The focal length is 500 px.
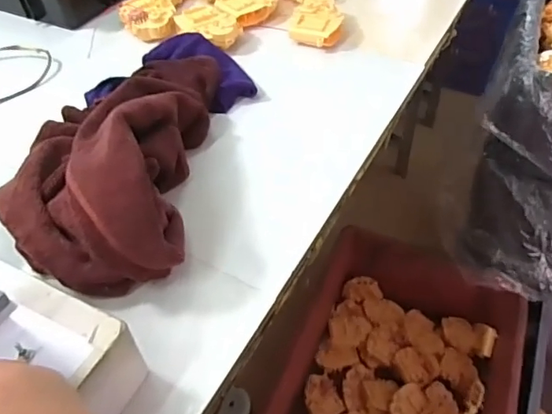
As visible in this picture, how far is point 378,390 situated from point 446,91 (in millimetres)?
1064

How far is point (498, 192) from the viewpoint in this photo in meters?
0.97

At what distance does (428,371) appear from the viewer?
1067 millimetres

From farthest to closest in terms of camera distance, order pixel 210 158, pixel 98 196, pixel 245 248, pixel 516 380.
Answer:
pixel 516 380 > pixel 210 158 > pixel 245 248 > pixel 98 196

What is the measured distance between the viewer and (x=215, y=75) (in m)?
0.58

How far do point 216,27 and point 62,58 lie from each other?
20.4cm

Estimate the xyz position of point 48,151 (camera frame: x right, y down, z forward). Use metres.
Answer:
(-0.221, -0.057, 0.501)

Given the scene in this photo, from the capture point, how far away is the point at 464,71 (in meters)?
1.63

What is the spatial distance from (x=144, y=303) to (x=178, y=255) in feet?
0.16

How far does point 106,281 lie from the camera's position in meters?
0.42

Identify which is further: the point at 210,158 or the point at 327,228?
the point at 210,158

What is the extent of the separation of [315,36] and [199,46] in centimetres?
15.6

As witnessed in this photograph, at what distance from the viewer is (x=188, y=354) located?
16.01 inches

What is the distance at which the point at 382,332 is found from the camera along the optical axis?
1.12 m

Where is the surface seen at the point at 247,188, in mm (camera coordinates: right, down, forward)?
(-28, -20, 515)

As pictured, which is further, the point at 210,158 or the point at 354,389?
the point at 354,389

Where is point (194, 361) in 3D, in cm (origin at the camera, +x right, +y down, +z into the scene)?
(-6.1, 11.6, 40.4)

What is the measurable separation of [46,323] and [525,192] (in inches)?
32.52

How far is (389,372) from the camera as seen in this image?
3.636 feet

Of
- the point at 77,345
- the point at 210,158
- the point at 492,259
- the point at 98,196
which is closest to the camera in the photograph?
the point at 77,345

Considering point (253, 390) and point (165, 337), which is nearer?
point (165, 337)

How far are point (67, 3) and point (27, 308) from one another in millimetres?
493

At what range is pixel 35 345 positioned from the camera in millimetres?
337
